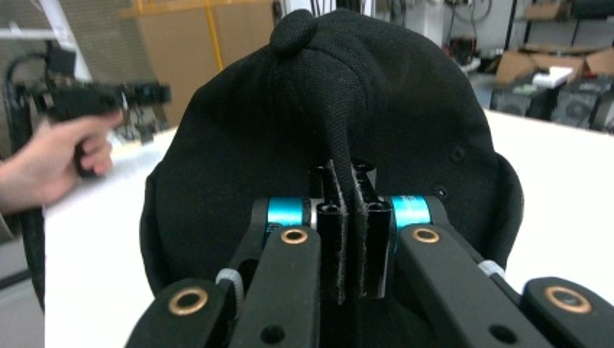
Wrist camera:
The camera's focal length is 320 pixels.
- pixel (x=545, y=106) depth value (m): 1.40
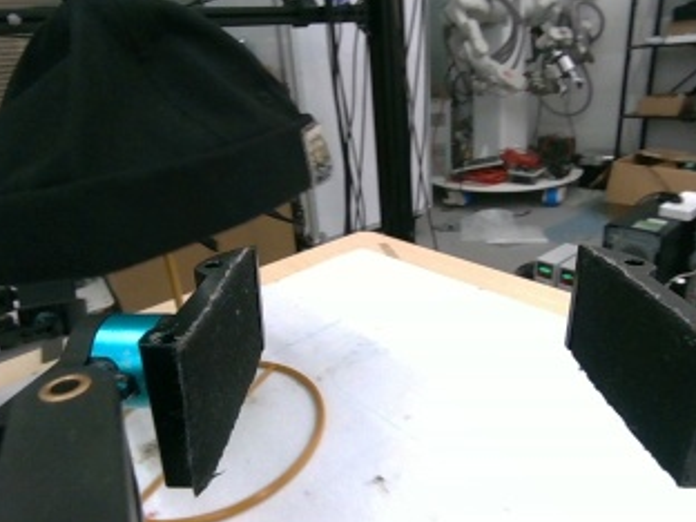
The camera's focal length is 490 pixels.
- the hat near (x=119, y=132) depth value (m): 0.20
